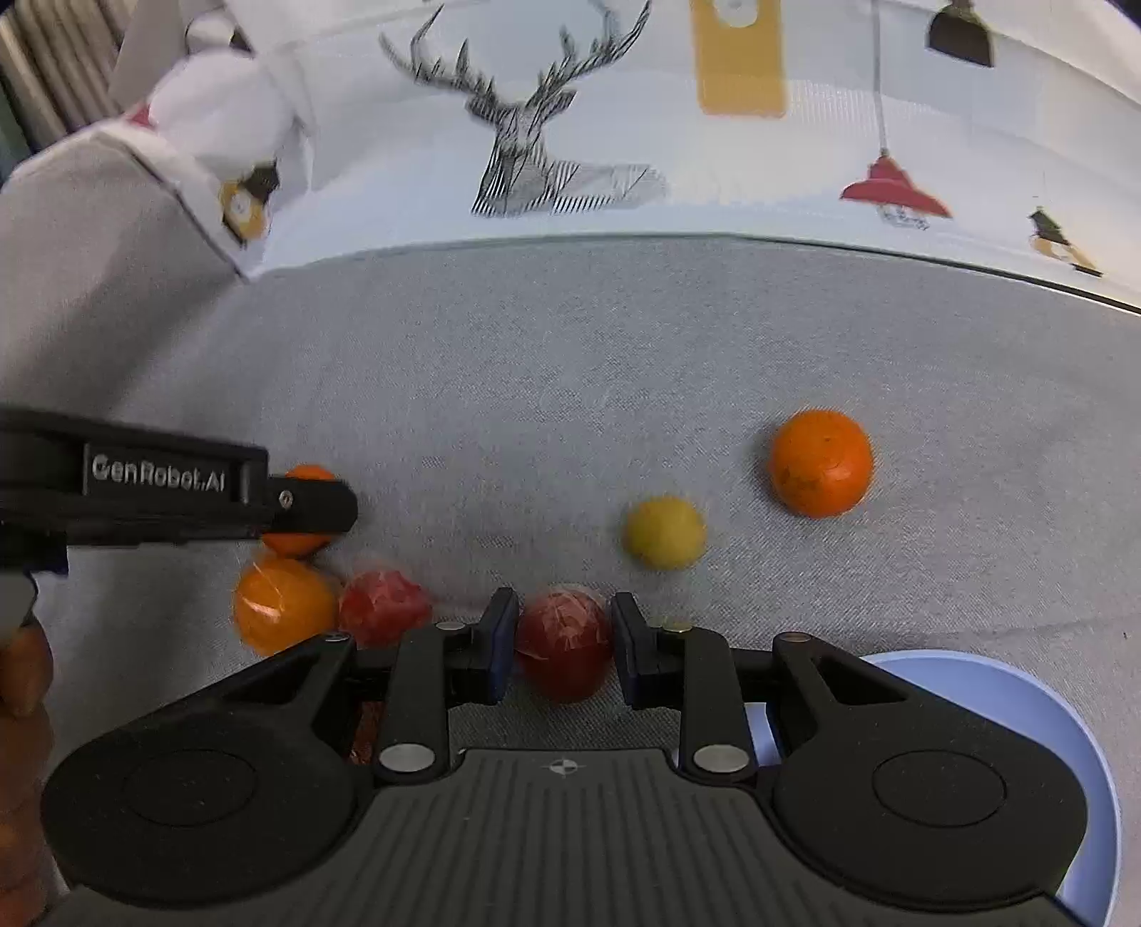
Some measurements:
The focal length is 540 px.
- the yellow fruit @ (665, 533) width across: 29mm
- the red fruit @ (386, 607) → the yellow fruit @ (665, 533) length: 95mm
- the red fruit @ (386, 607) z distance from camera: 163mm
